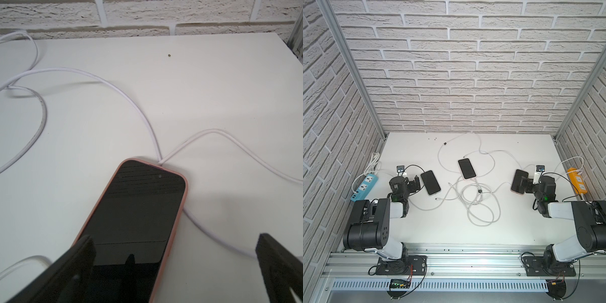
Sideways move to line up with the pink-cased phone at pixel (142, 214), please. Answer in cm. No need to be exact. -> left 3
